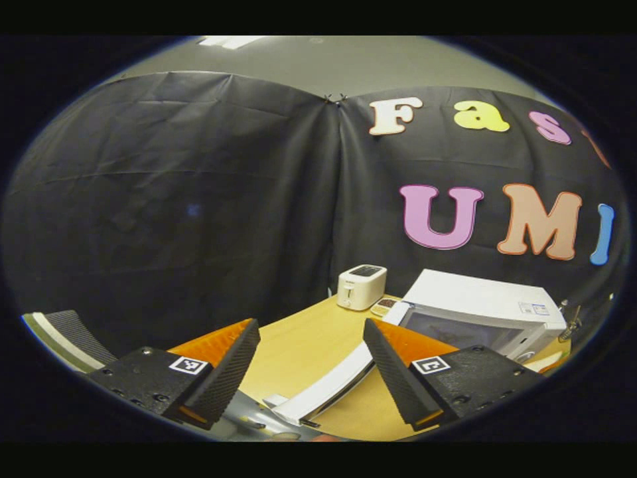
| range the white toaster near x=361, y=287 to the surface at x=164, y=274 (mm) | 672 |
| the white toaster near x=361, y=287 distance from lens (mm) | 703 |
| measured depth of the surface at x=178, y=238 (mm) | 573 |
